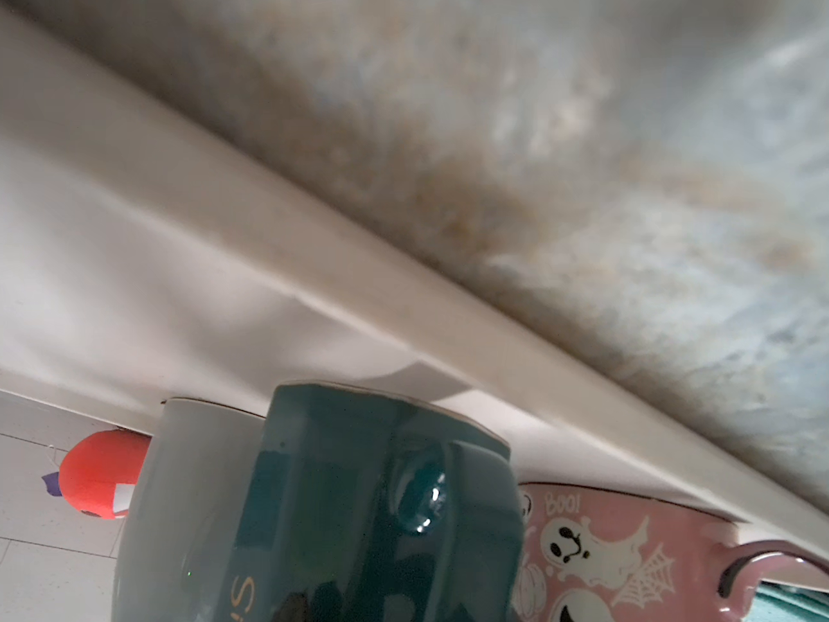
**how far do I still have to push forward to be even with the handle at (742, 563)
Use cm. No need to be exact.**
4 centimeters.

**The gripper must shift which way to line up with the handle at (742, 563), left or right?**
Right.

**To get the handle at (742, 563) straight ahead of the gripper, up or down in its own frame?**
Down.

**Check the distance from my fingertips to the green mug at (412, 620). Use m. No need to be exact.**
0.02 meters.

